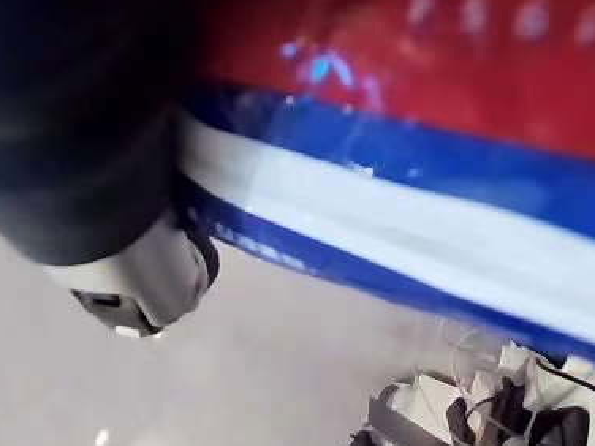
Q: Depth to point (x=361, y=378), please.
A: Approximately 114 centimetres.
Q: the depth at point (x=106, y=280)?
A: Approximately 8 centimetres.
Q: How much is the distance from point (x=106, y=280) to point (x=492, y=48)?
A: Approximately 7 centimetres.
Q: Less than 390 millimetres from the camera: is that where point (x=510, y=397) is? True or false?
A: False.
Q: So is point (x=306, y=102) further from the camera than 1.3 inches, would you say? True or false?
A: True.
